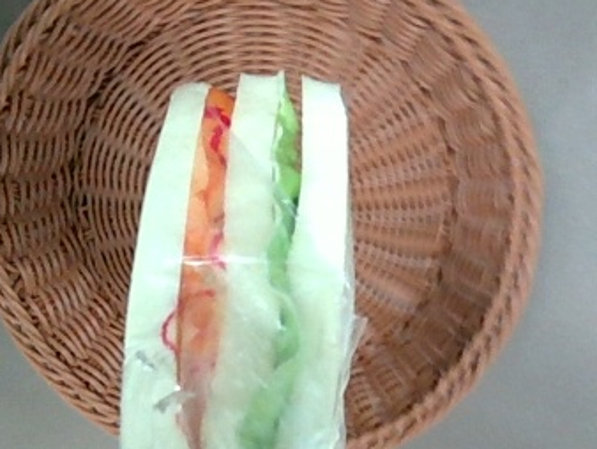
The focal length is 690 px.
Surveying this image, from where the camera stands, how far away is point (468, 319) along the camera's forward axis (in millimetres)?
363

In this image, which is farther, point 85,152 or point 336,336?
point 85,152

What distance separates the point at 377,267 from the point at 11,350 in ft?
0.786

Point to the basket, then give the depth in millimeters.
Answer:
(433, 170), 374 millimeters

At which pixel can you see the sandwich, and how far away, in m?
[244,329], 0.142 m

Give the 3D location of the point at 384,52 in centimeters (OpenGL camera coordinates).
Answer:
(4.6, 9.1, -36.2)

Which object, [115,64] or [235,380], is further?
[115,64]

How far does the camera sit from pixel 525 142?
32.5cm

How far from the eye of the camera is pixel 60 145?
38.4 centimetres

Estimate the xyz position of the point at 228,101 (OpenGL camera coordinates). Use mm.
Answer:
(-19, 33, -188)

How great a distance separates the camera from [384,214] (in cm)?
37.9

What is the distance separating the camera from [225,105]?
0.608 feet

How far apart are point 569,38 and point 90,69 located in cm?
25.7

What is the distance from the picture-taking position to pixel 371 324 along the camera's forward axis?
0.398 m

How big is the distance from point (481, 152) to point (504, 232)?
0.042 m

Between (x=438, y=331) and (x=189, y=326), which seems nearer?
(x=189, y=326)

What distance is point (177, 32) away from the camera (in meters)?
0.371

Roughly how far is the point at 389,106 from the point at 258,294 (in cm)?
24.2

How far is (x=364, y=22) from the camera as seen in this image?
13.83 inches
